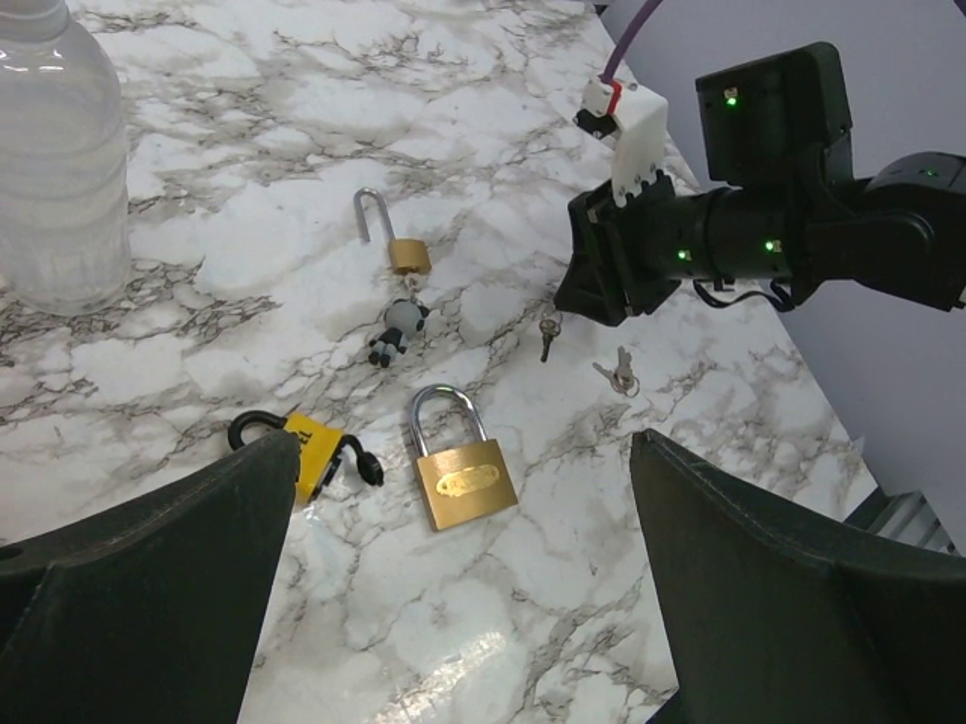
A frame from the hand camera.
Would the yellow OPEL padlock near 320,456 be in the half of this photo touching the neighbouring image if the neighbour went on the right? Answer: no
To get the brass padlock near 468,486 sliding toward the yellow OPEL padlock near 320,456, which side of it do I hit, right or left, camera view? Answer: right
